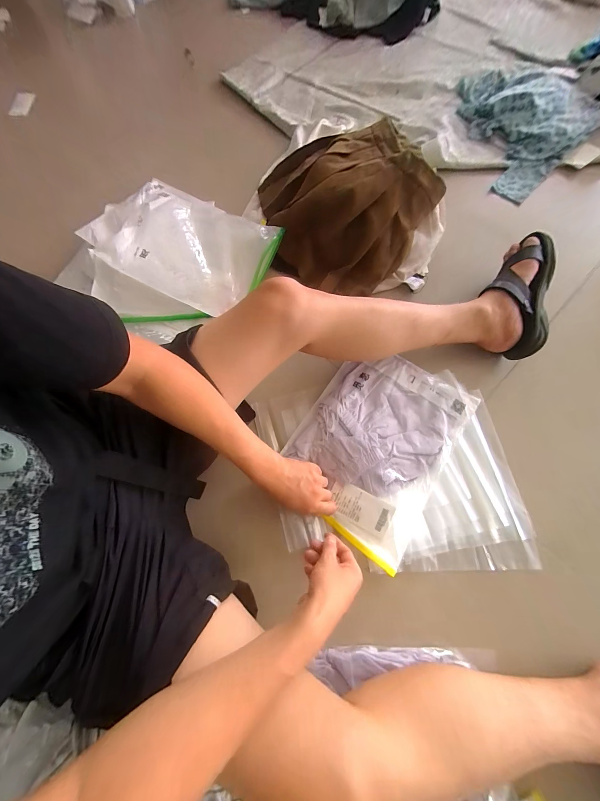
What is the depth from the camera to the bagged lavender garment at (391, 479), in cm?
58.3
